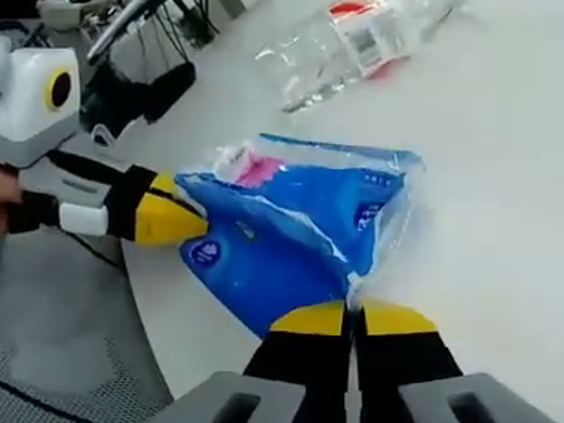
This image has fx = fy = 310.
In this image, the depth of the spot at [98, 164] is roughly 0.196 meters.
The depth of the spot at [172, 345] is 0.199 meters.
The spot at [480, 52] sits 0.160 meters from the camera.
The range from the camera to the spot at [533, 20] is 0.142 meters.
